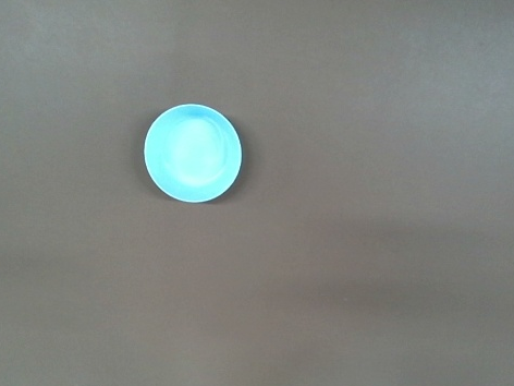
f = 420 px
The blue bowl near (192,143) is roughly 12 centimetres across.
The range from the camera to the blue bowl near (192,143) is 56 centimetres.
